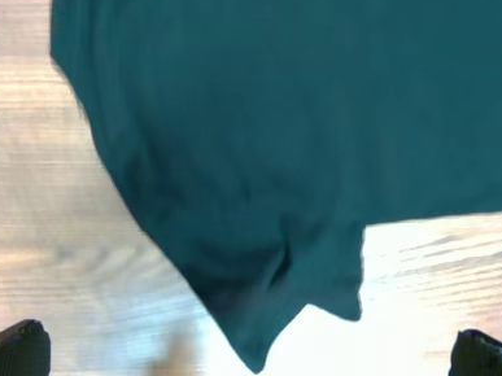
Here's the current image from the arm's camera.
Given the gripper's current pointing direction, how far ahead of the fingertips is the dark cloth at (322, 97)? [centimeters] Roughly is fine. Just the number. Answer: 30
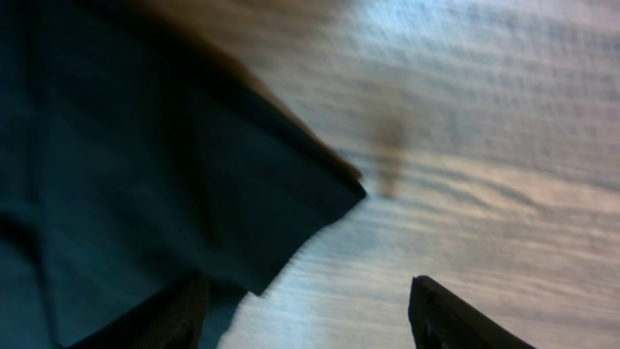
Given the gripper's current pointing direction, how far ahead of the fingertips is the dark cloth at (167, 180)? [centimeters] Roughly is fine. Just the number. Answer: 2
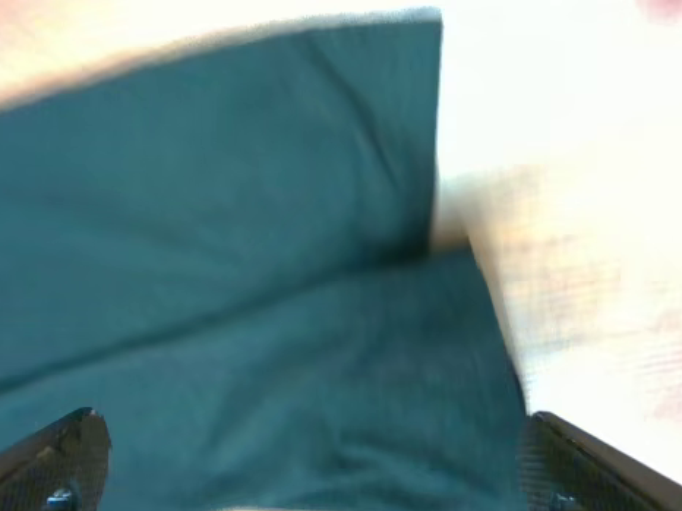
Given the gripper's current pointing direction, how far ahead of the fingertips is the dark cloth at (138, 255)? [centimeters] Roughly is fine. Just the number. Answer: 21
